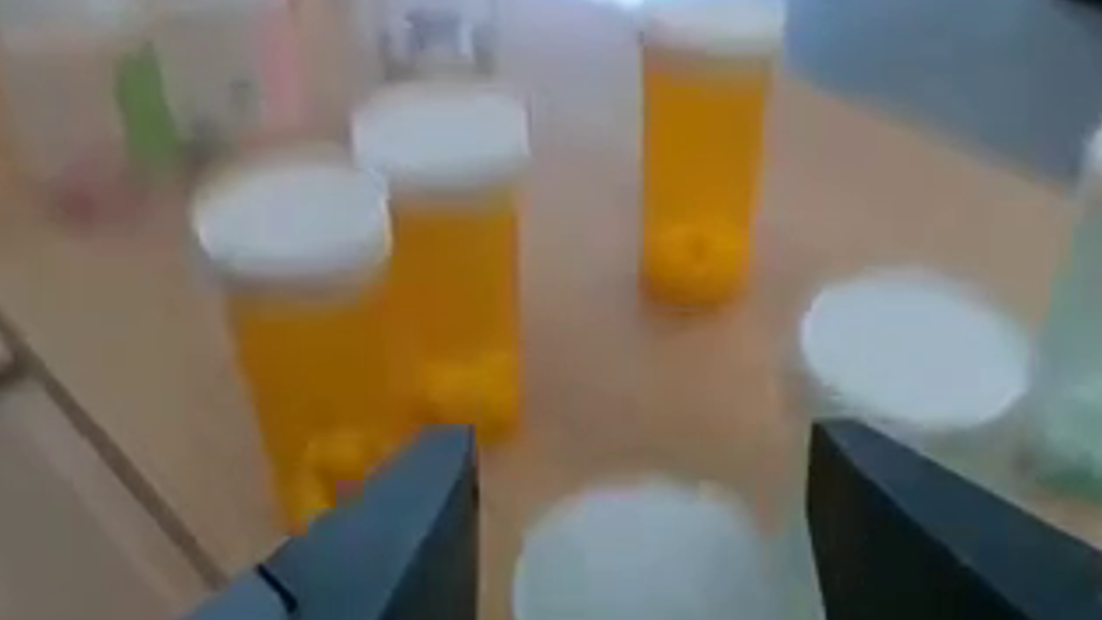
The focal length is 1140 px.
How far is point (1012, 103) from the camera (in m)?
2.259
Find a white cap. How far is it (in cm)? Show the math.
Pixel: (645, 607)
Edges: (512, 611), (778, 611)
Apparent size = 778 − 512 = 266 px
Actual size ≈ 2.4 cm
Distance = focal length × actual size ÷ apparent size = 1140 × 2.4 ÷ 266 = 10.3 cm
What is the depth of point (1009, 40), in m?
2.469
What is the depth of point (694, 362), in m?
0.214
